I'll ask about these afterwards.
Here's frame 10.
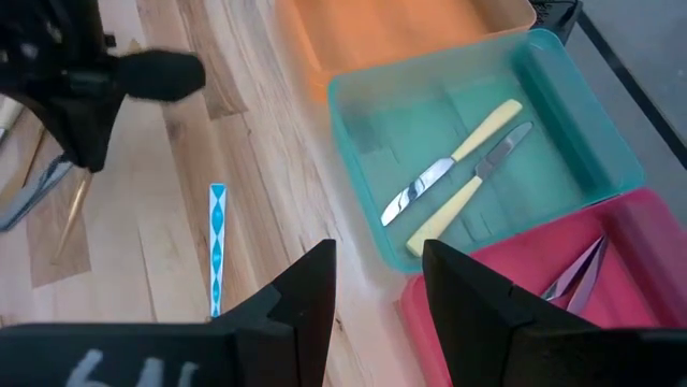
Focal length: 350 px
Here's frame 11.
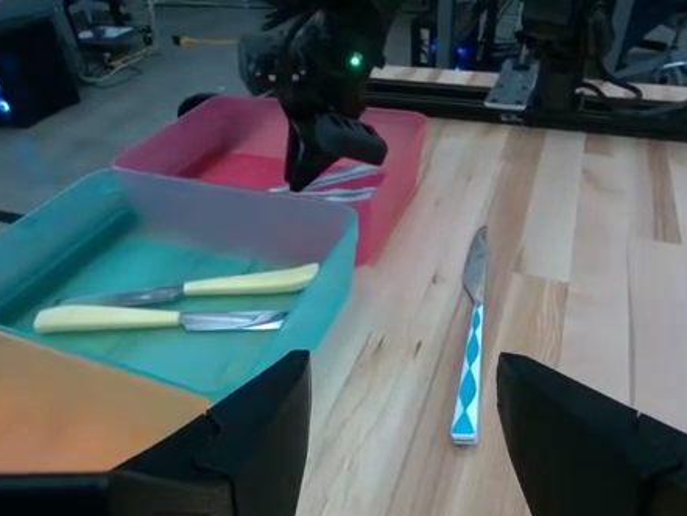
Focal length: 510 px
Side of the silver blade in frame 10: right.
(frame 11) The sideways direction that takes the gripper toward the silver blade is right.
